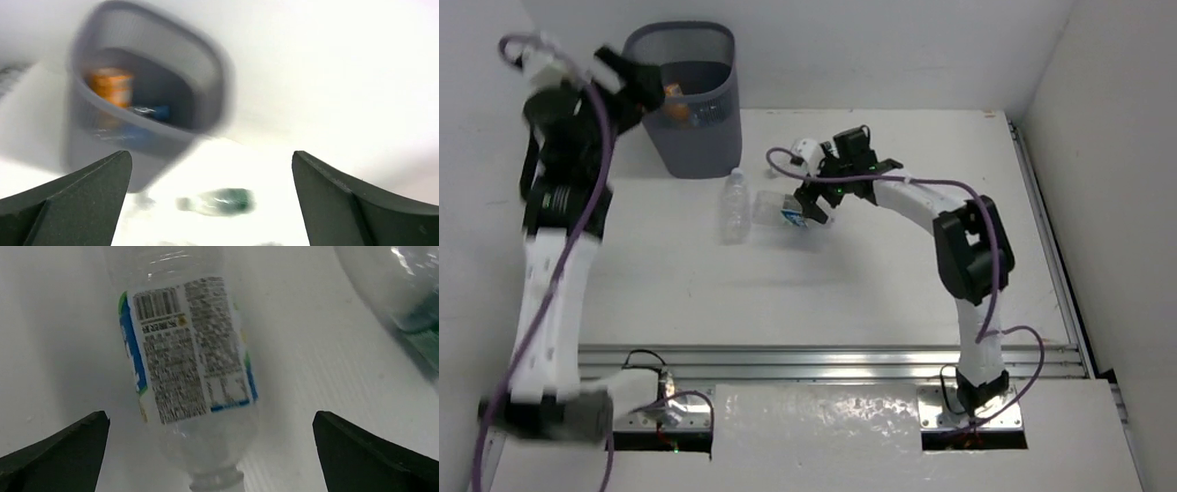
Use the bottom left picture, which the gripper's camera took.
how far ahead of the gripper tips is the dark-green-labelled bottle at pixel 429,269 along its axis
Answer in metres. about 0.100 m
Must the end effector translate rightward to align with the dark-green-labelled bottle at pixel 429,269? yes
